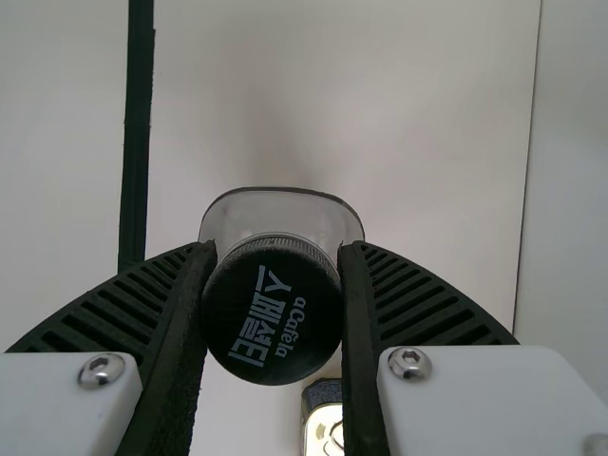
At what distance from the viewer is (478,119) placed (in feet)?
0.977

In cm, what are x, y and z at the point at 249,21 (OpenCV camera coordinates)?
(-4.2, -15.6, 28.1)

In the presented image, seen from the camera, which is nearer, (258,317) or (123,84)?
(258,317)

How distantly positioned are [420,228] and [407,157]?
0.189ft

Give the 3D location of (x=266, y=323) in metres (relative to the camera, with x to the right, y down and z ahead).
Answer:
(-0.010, 0.025, 0.096)

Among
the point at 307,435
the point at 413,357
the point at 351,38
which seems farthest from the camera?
the point at 351,38

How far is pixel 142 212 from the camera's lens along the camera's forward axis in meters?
0.282

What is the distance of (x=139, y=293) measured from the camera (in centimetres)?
9.0

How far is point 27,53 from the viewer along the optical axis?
0.270m

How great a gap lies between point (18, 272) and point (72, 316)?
259 millimetres

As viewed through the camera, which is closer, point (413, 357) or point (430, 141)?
point (413, 357)

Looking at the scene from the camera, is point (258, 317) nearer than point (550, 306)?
Yes

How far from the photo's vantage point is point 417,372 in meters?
0.061

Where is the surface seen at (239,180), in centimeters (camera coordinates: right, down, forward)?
(-5.0, -3.6, 28.6)

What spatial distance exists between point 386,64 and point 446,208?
4.86 inches

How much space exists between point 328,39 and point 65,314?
272mm

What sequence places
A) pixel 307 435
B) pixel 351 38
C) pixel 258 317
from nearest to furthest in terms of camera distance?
pixel 258 317 → pixel 307 435 → pixel 351 38

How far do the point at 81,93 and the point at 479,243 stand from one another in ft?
1.081

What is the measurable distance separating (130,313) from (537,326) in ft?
1.004

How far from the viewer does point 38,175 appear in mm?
275

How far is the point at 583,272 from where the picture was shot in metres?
0.249

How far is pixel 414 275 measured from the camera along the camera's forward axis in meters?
0.097

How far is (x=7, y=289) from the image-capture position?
0.910 feet
